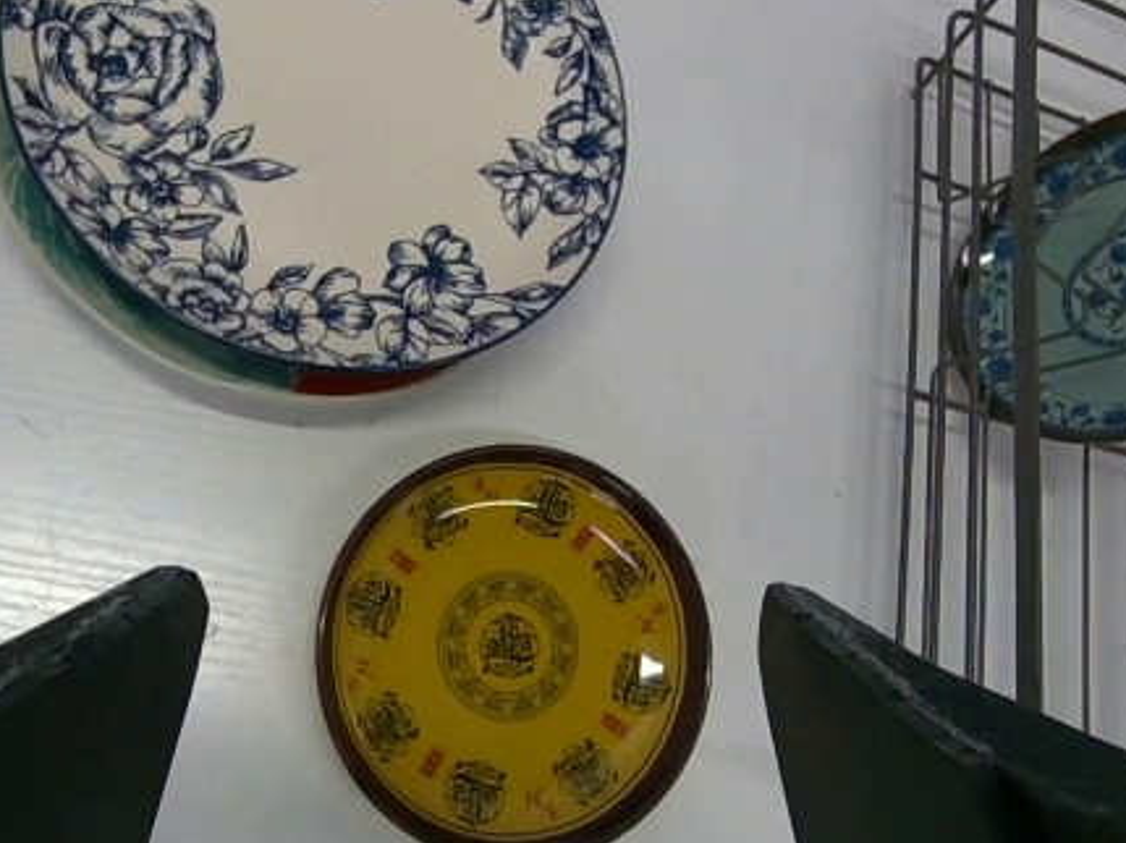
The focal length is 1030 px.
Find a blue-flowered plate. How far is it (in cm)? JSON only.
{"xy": [315, 98], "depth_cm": 36.3}
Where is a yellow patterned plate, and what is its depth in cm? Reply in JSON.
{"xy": [511, 621], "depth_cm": 38.0}
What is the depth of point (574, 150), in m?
0.388
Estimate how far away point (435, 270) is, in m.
0.365
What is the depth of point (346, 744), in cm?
34.3
